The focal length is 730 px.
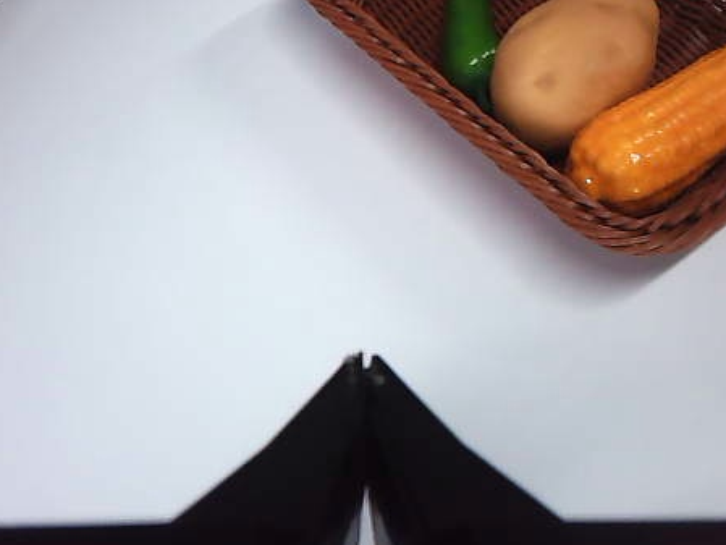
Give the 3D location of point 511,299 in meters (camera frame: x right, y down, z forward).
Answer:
(0.070, 0.013, 0.344)

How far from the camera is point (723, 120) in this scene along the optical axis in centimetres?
30.7

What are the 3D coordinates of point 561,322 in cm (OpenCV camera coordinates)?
(9.0, 2.3, 33.5)

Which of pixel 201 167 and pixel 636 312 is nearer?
pixel 636 312

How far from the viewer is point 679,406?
309 millimetres

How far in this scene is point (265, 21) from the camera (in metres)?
0.47

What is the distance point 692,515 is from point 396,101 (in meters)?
0.25

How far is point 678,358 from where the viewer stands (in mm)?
318

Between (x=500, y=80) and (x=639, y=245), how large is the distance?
10.7cm

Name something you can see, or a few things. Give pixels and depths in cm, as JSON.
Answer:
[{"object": "white counter", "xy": [125, 214], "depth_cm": 41.0}]

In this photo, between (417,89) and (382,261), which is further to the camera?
(382,261)

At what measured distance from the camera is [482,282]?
0.35 m

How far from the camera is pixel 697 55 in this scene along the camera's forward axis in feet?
1.26

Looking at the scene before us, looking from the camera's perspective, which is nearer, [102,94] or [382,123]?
[382,123]

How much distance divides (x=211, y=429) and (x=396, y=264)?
0.384 ft

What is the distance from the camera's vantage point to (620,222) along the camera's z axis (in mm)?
286

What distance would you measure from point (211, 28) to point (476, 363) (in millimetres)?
287

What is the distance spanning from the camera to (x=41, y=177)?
1.426ft
